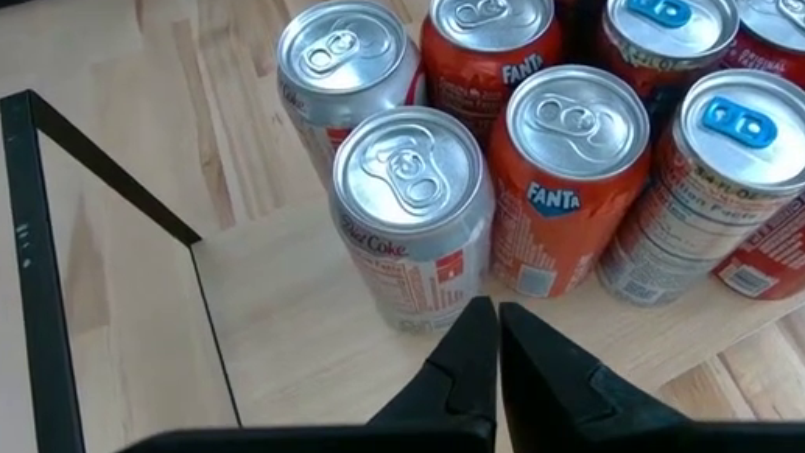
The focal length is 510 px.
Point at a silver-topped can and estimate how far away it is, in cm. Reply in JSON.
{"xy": [746, 145], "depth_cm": 17.4}
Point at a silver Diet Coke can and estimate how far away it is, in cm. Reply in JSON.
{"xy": [413, 198], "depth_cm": 17.6}
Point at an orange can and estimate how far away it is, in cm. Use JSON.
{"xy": [569, 151], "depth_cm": 18.6}
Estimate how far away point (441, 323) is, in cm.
26.0
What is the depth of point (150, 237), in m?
0.360
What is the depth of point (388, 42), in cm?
21.1
